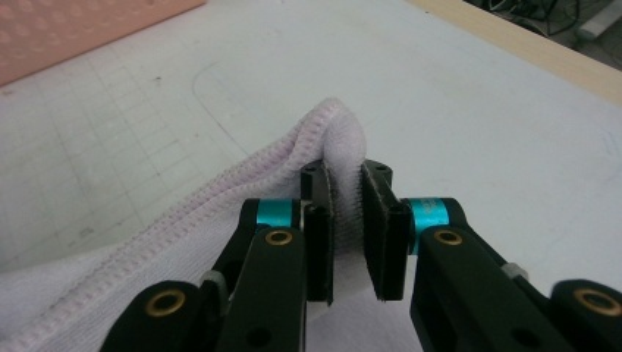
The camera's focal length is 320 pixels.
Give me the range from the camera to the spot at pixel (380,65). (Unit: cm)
26.9 cm
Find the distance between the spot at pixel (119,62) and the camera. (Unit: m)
0.298 m
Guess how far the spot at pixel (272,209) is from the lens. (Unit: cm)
8.5 cm
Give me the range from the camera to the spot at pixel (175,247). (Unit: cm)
12.2 cm
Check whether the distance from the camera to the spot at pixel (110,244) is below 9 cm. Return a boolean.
false
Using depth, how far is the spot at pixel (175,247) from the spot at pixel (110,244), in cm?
10.2 cm
